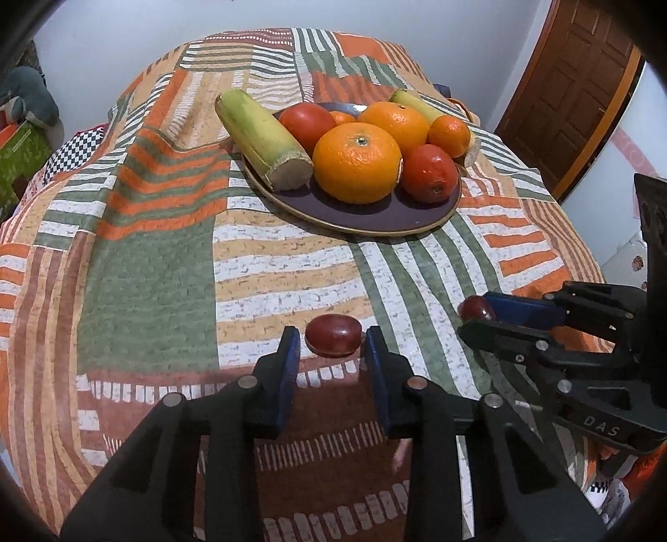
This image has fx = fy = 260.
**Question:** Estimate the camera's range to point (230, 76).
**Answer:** I'd estimate 10.9 inches.

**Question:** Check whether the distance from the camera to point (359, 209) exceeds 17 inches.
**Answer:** No

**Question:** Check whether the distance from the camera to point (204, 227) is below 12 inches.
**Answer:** Yes

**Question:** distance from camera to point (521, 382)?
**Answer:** Maybe 4.5 inches.

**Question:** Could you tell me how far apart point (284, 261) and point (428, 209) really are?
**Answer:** Just about 4.6 inches.

